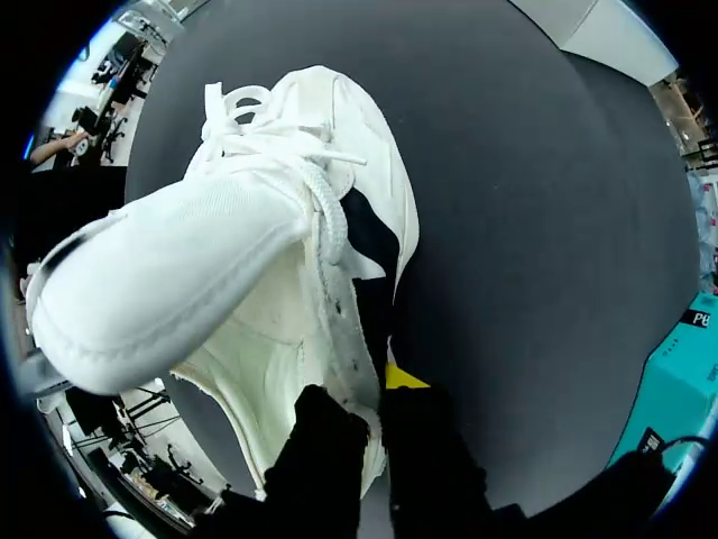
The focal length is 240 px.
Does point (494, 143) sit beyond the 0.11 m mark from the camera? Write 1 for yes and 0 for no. 1
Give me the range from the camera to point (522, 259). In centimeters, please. 15.0 cm.
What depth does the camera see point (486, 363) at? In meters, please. 0.161 m.
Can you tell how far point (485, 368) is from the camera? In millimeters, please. 162 mm.
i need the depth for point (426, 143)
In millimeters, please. 151 mm.
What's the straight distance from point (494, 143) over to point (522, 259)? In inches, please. 3.6 in.
